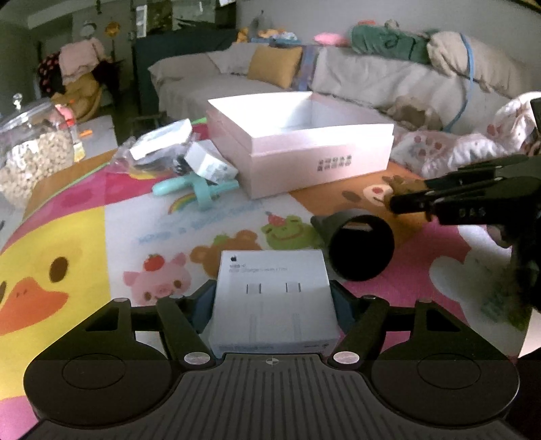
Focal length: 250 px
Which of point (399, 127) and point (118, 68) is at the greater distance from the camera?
Point (118, 68) lies farther out.

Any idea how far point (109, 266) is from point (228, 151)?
191mm

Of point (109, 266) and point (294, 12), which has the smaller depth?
Point (109, 266).

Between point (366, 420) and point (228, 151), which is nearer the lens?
Point (366, 420) is closest.

